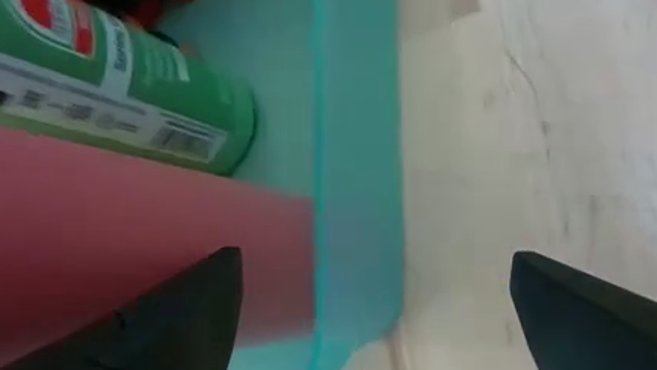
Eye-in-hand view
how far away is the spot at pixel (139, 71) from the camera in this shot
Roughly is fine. Approximately 175mm.
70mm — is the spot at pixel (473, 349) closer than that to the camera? nope
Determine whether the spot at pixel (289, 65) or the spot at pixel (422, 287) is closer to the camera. The spot at pixel (422, 287).
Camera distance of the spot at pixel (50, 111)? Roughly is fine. 157mm or so.
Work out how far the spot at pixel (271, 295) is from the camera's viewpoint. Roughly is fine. I'd estimate 127mm.
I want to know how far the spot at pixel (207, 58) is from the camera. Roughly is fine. 248mm.
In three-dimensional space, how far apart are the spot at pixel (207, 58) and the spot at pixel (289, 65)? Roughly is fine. About 53mm, straight-line.
